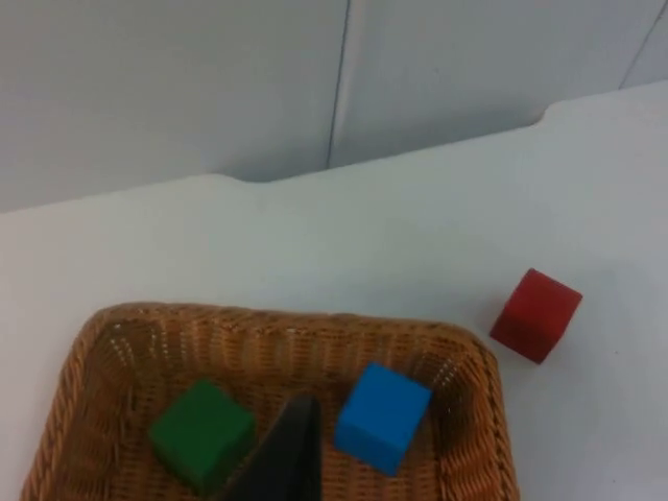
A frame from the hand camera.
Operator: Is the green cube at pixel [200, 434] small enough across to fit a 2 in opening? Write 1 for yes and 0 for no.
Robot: 0
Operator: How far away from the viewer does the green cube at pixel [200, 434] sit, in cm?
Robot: Approx. 40.4 cm.
